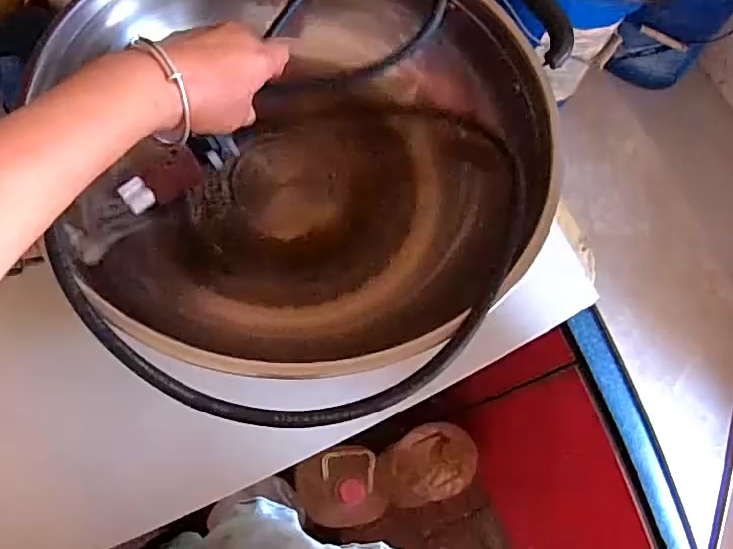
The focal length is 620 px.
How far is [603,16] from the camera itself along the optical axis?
0.65 m

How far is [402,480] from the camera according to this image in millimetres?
1107

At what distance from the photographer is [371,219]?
1.508 ft

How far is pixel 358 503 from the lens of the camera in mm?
995

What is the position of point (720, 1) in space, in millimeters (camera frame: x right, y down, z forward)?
(505, -381, 695)

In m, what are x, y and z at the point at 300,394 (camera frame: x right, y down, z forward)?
(-0.030, 0.055, 0.277)

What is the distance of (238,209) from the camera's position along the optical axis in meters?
0.45

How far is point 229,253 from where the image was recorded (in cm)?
43.6

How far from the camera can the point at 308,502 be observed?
1.07 m

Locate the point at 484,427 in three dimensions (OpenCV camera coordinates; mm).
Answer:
(259, 322, 1281)

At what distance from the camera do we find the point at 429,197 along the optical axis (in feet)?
1.50

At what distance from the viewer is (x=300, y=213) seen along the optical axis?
454 millimetres

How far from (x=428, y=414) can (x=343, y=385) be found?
1042 millimetres
